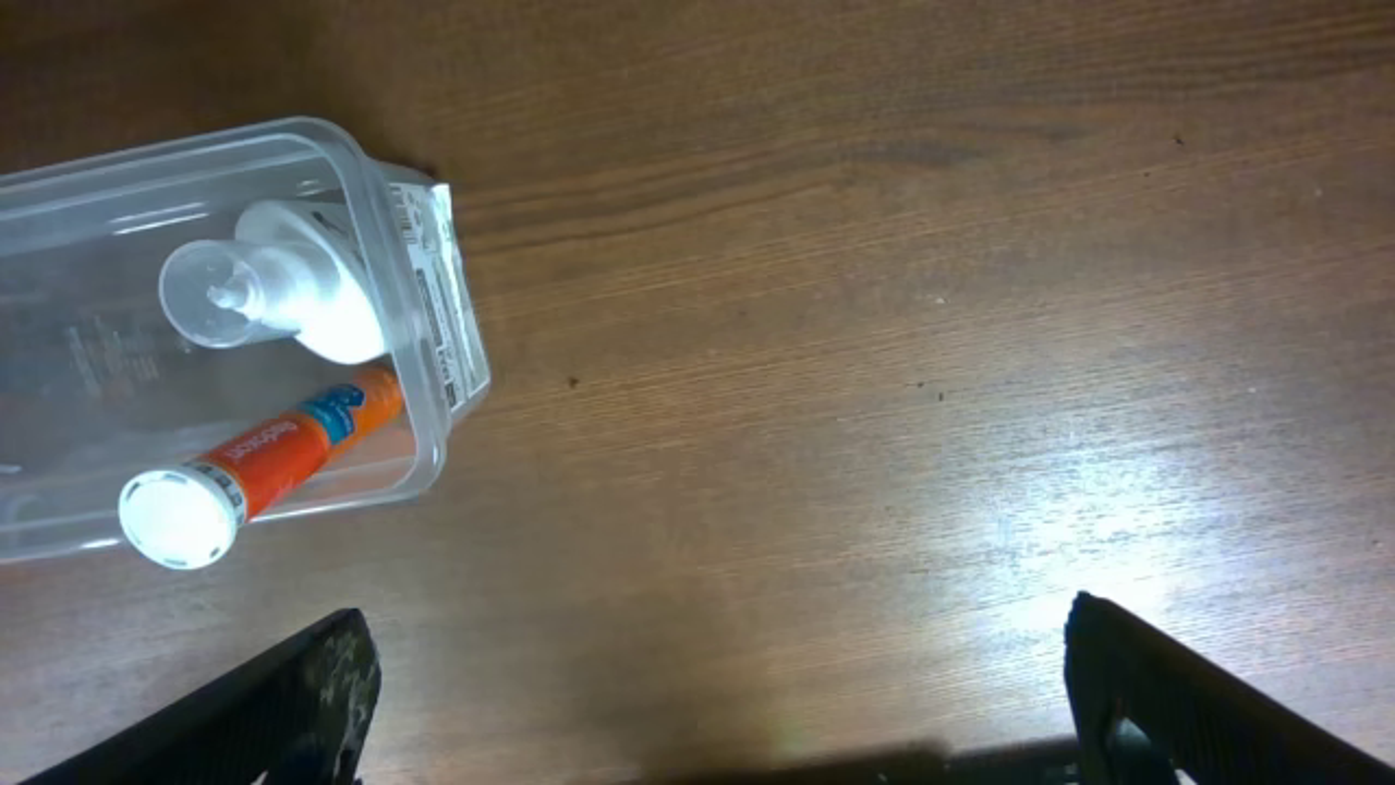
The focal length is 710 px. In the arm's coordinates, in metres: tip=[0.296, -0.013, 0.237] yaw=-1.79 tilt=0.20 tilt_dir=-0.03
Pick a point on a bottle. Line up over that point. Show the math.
Bottle: pixel (269, 284)
Spot straight below the gripper: (715, 344)
Error right in the picture: about -0.132 m
Error up in the picture: about 0.038 m
Picture right, in the arm's axes = (cos(yaw), sin(yaw)) = (cos(-1.79), sin(-1.79)) = (-0.217, -0.976)
Picture up, in the arm's axes = (-sin(yaw), cos(yaw)) = (0.976, -0.217)
Move = error right * picture right + error up * picture up = -0.132 * (-0.217, -0.976) + 0.038 * (0.976, -0.217) = (0.066, 0.121) m
Goal = tip + move = (0.296, -0.013) + (0.066, 0.121) = (0.362, 0.108) m
Length of the move = sqrt(0.066^2 + 0.121^2) = 0.138 m
Lined up already (within 0.02 m)? 0.138 >= 0.02, so no
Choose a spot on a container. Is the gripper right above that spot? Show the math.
Container: pixel (123, 400)
Spot straight below the gripper: (715, 344)
Error right in the picture: about -0.301 m
Error up in the picture: about -0.031 m
Picture right, in the arm's axes = (cos(yaw), sin(yaw)) = (cos(-1.79), sin(-1.79)) = (-0.217, -0.976)
Picture up, in the arm's axes = (-sin(yaw), cos(yaw)) = (0.976, -0.217)
Move = error right * picture right + error up * picture up = -0.301 * (-0.217, -0.976) + (-0.031) * (0.976, -0.217) = (0.035, 0.301) m
Goal = tip + move = (0.296, -0.013) + (0.035, 0.301) = (0.331, 0.288) m
Length of the move = sqrt(0.035^2 + 0.301^2) = 0.303 m
Lined up (within 0.02 m)? 0.303 >= 0.02, so no
